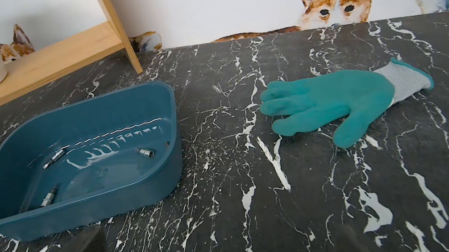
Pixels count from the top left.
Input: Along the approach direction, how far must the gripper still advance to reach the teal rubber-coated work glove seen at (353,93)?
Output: Close to 23.6 centimetres.
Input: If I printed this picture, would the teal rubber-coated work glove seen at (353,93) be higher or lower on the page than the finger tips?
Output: In the picture, the teal rubber-coated work glove seen at (353,93) appears higher than the finger tips.
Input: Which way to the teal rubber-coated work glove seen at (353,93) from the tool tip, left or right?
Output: Hmm, right.
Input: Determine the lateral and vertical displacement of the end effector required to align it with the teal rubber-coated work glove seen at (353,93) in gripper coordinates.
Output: It's 17.7 centimetres right and 5.3 centimetres down.
